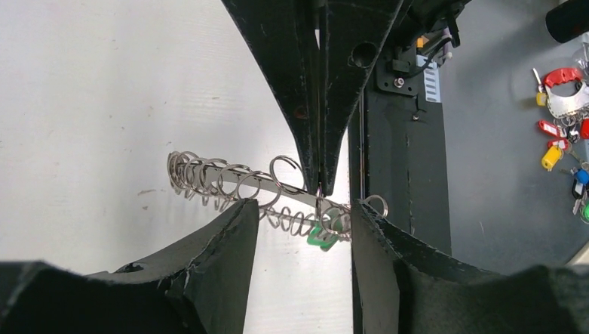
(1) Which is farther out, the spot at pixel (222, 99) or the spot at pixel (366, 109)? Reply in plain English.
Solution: As for the spot at pixel (222, 99) and the spot at pixel (366, 109), the farther away is the spot at pixel (366, 109).
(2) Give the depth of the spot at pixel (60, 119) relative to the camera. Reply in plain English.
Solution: Looking through the camera, the spot at pixel (60, 119) is about 12.9 inches away.
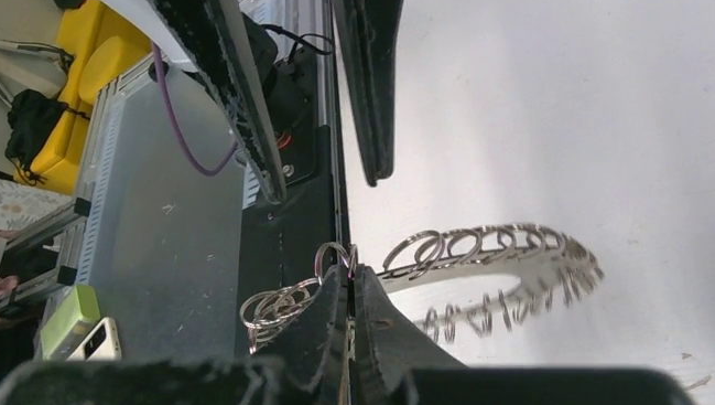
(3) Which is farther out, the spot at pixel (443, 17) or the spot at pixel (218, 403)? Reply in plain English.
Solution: As for the spot at pixel (443, 17) and the spot at pixel (218, 403), the farther away is the spot at pixel (443, 17).
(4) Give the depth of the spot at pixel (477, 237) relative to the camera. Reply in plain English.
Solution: Looking through the camera, the spot at pixel (477, 237) is about 14.4 inches away.
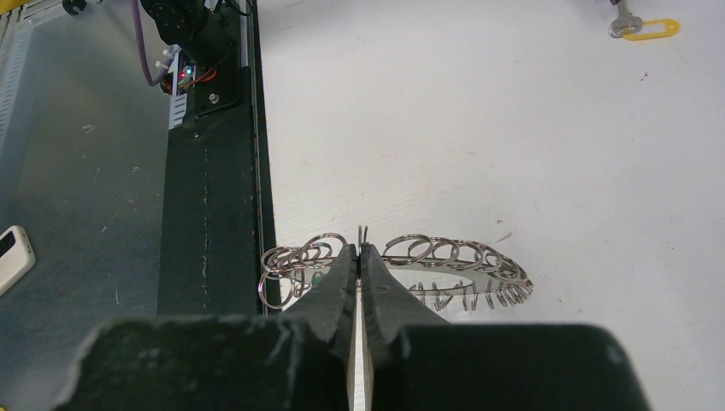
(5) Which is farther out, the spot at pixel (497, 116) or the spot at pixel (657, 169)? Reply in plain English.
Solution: As for the spot at pixel (497, 116) and the spot at pixel (657, 169), the farther away is the spot at pixel (497, 116).
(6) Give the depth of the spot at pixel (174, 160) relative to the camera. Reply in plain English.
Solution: Looking through the camera, the spot at pixel (174, 160) is about 19.4 inches away.
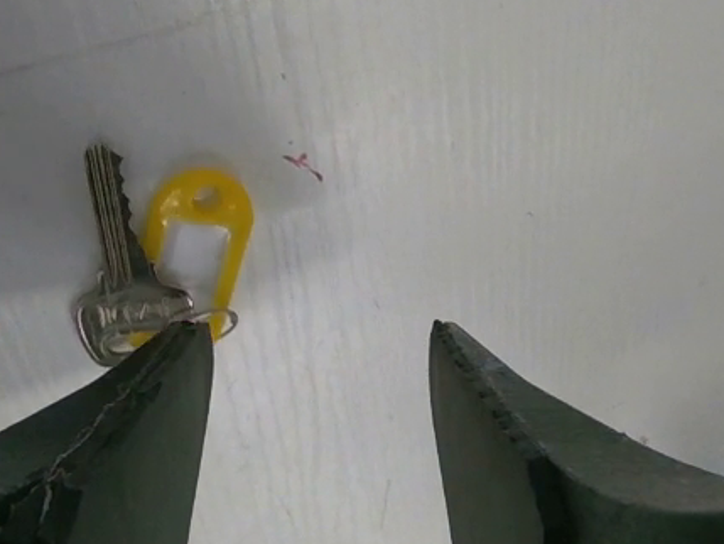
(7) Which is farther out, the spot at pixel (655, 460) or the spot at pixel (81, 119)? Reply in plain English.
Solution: As for the spot at pixel (655, 460) and the spot at pixel (81, 119), the farther away is the spot at pixel (81, 119).
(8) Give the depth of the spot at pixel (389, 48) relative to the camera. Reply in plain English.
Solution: Looking through the camera, the spot at pixel (389, 48) is about 6.2 inches away.
